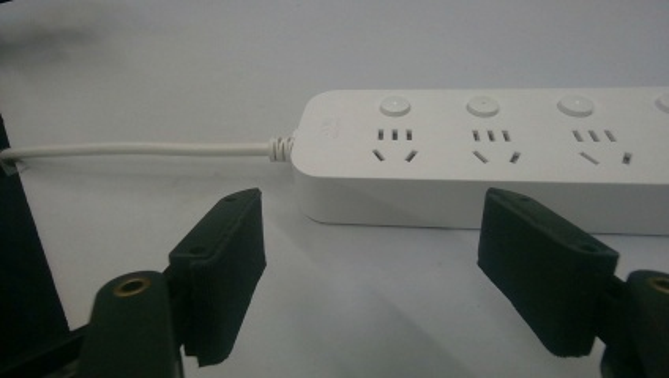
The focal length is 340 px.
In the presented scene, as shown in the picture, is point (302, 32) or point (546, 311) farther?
point (302, 32)

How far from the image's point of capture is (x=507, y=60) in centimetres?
25.5

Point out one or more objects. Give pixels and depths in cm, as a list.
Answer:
- strip (505, 155): 14.0 cm

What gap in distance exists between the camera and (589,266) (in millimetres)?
65

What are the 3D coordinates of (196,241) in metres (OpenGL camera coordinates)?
(-0.029, -0.011, -0.071)

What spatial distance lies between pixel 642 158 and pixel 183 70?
30.0 cm

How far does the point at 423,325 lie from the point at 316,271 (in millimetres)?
48

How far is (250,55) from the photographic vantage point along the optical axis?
29.3cm

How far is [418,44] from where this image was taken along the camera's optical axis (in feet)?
0.931

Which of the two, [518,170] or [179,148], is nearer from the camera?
[518,170]

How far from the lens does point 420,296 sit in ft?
0.443

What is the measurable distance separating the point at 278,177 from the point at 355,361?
10.2cm

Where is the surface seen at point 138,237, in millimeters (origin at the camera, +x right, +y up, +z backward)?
(-95, -23, -165)

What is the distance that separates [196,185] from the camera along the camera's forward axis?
18.7cm

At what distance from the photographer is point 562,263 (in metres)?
0.069

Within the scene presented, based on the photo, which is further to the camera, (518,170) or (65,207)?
(65,207)

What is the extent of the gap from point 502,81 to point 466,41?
6.5 cm

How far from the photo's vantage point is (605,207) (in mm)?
134
